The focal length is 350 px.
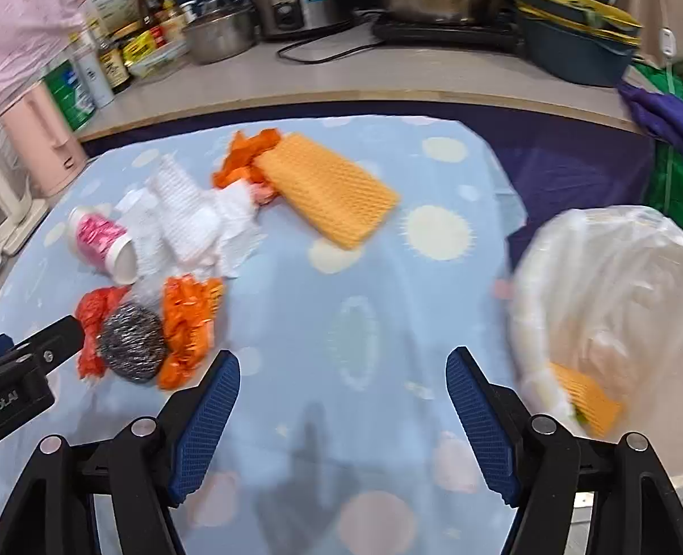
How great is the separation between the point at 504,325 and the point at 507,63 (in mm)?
486

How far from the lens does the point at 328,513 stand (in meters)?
0.183

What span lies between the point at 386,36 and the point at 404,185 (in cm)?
40.1

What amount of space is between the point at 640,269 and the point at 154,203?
50.2 centimetres

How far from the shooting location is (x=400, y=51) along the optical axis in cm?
54.0

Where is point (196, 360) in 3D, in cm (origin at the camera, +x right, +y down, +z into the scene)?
(-10.4, 6.0, 23.3)

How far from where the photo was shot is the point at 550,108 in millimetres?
381

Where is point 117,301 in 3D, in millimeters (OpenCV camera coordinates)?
(-203, 23, 273)

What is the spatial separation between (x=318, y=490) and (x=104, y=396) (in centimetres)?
20.0

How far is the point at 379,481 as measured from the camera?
0.632 feet

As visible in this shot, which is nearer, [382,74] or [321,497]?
[321,497]

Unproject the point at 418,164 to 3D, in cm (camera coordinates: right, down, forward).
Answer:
(8.4, -12.4, 36.6)

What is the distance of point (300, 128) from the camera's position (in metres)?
0.445

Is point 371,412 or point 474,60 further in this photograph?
point 474,60

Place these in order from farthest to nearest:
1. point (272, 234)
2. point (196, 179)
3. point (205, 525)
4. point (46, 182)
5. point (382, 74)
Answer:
point (46, 182) > point (382, 74) > point (196, 179) > point (272, 234) > point (205, 525)

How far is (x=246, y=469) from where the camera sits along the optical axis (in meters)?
0.203

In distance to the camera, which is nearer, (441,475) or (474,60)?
(441,475)

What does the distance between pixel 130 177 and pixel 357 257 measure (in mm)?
396

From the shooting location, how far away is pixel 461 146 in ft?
1.262

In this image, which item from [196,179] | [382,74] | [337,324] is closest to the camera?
[337,324]

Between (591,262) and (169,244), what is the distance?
0.394 m

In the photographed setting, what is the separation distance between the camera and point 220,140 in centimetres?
46.4

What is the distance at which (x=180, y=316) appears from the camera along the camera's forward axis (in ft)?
0.803
